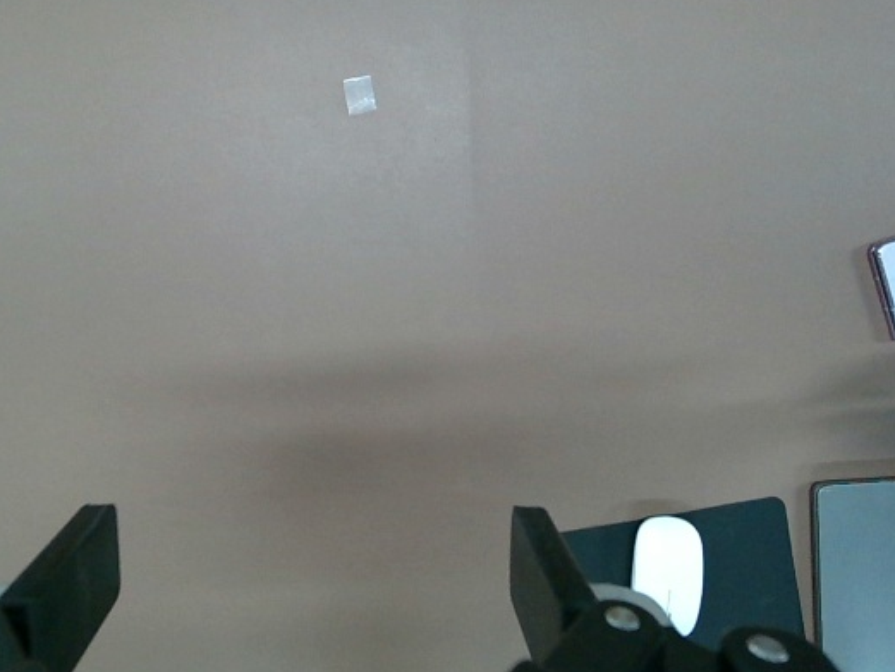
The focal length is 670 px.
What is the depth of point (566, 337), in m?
0.568
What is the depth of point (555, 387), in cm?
57.3
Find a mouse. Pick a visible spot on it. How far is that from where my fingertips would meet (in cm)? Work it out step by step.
Where the fingertips would meet: pixel (315, 522), depth ~ 16.4 cm
Mouse: pixel (667, 573), depth ~ 55.9 cm
Ahead = object depth - fingertip depth = 55.9 - 16.4 = 39.5 cm
Right of the fingertips ~ 27.2 cm
Down from the fingertips ~ 19.4 cm
Total distance = sqrt(ahead**2 + right**2 + down**2) = sqrt(39.5**2 + 27.2**2 + 19.4**2) = 51.7 cm
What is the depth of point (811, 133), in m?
0.539
